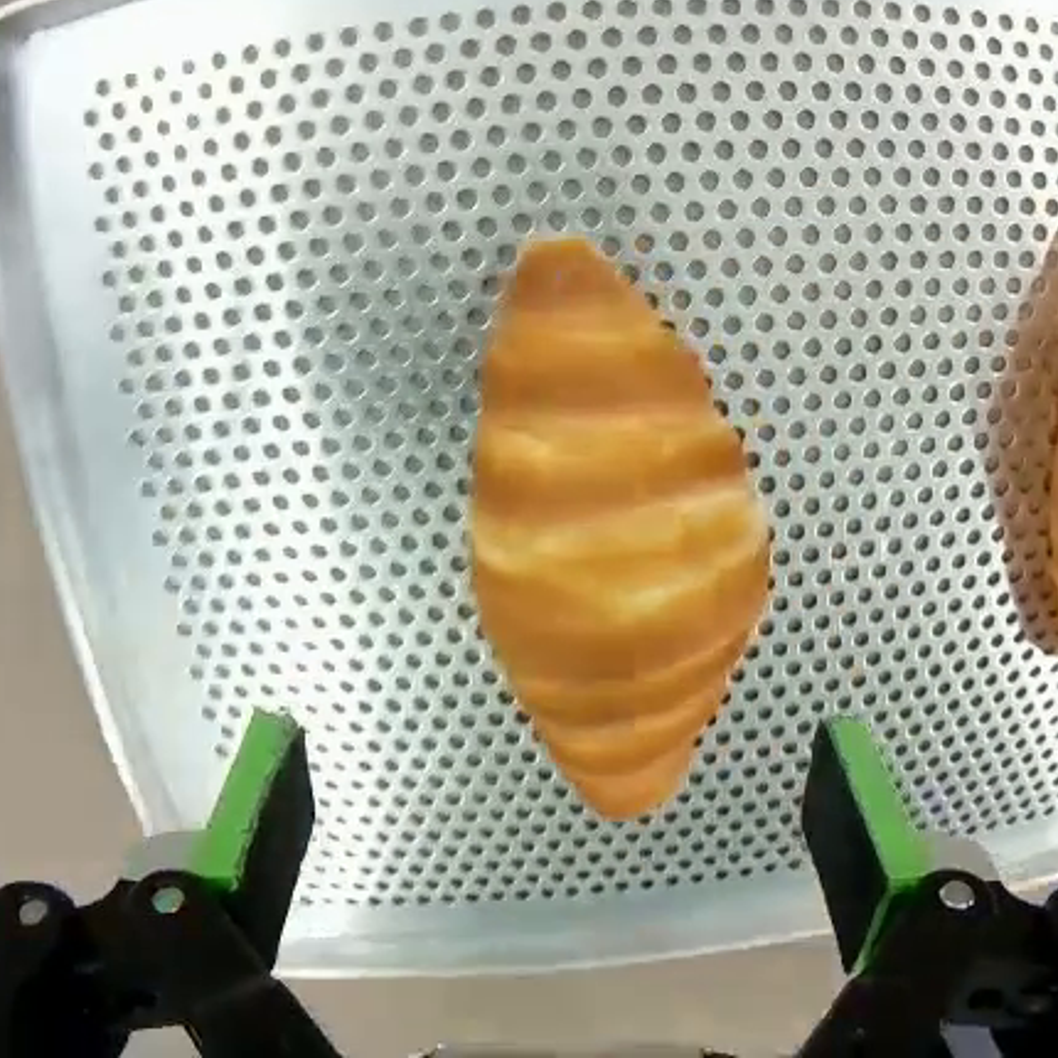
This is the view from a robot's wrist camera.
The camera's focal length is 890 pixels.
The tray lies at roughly 200 millimetres from the camera.
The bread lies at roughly 180 millimetres from the camera.
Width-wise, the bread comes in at 66 millimetres.
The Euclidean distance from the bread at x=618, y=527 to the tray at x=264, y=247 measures 107 millimetres.
